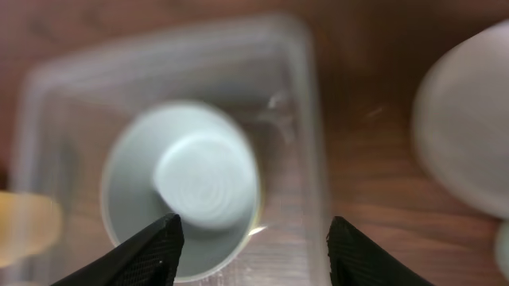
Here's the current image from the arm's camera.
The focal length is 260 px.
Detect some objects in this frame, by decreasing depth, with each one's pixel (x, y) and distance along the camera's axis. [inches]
- yellow object: [42, 216]; 10.9 in
- clear plastic container: [259, 71]; 9.5 in
- white bowl: [190, 160]; 8.1 in
- white bowl: [461, 109]; 7.8 in

